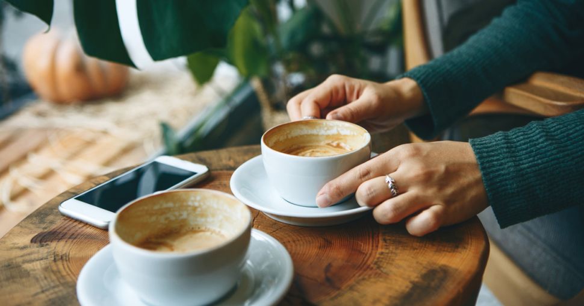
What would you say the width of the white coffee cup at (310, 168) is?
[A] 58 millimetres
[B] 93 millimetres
B
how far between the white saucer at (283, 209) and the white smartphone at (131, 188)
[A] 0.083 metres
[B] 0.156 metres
B
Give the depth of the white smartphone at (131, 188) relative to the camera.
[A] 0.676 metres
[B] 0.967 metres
A
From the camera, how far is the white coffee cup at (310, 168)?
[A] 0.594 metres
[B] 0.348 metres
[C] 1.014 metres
A
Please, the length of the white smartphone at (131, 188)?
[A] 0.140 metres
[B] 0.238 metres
A
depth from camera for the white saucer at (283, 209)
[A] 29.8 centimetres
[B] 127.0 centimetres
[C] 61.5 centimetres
C
